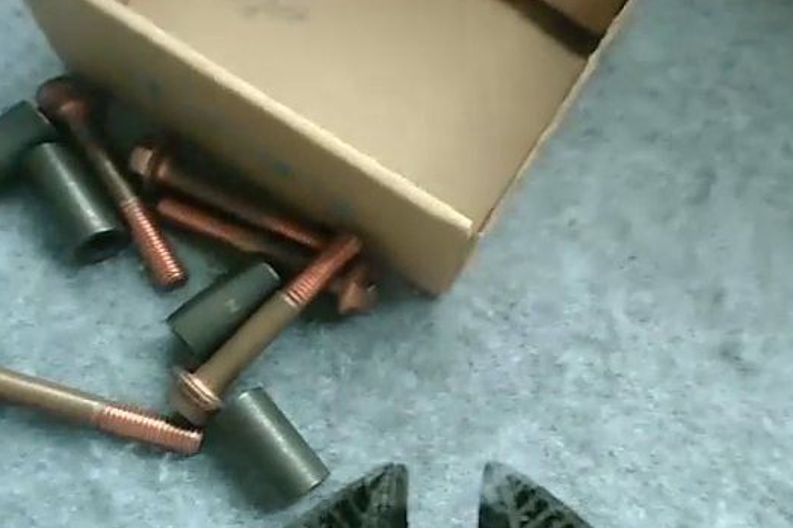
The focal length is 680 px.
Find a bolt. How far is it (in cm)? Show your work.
Location: (65, 100)
Edges: (51, 81), (183, 283)
Span in pixels = sqrt((183 - 51)**2 + (283 - 81)**2) = 241 px
Physical span ~ 7.6 cm
Distance = focal length * physical span / span in pixels = 680 * 7.6 / 241 = 21.4 cm
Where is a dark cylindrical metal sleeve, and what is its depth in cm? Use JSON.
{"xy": [95, 236], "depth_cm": 20.1}
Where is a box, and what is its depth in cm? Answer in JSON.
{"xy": [390, 112], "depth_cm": 24.7}
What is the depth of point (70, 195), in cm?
20.3
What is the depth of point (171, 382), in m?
0.209
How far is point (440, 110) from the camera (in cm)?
25.1
